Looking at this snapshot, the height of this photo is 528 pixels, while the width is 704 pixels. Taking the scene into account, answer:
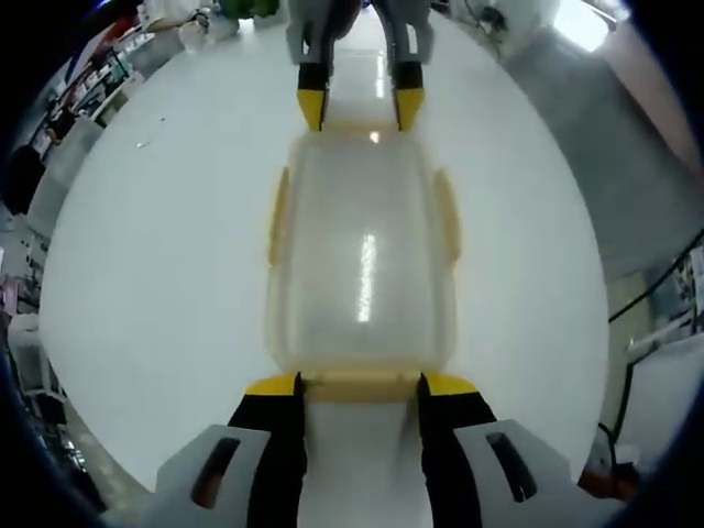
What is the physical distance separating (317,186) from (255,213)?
0.161 ft

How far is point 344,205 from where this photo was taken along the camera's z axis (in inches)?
6.07

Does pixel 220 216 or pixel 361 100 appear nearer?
pixel 220 216

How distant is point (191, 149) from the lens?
0.185m

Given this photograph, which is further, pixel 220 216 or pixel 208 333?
pixel 220 216

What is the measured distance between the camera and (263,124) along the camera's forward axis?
0.187 meters

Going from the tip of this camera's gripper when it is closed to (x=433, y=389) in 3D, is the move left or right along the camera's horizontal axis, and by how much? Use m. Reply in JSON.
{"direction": "right", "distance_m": 0.033}

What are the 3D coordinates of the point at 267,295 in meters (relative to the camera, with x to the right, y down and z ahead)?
(-0.056, 0.019, 0.136)

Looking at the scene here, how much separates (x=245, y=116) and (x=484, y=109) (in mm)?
271

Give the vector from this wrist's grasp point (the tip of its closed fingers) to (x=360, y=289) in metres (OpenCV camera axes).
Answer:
(0.003, -0.037, 0.001)

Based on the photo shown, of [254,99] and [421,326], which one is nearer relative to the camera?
[421,326]

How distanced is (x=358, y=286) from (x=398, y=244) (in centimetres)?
3.4

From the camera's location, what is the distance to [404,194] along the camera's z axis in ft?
0.513

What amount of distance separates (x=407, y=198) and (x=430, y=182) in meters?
0.025

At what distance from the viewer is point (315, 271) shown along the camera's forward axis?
0.130 metres

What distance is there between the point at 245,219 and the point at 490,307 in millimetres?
179

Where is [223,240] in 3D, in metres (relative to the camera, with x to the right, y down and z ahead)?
(-0.098, -0.017, 0.148)

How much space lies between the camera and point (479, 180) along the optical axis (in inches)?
6.40

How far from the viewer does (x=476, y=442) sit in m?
0.048

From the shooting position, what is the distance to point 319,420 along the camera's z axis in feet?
0.369

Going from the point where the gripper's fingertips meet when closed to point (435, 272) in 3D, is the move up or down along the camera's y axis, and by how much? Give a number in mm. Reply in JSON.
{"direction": "up", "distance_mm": 46}

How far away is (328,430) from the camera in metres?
0.111

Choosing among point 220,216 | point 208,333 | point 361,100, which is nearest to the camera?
point 208,333

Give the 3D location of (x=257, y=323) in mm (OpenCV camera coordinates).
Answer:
(-62, 36, 131)

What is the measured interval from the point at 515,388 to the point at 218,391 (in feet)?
0.648

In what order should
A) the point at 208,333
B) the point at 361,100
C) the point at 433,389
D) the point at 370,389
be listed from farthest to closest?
the point at 361,100 > the point at 208,333 > the point at 370,389 > the point at 433,389

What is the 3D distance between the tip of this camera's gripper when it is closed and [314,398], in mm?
34
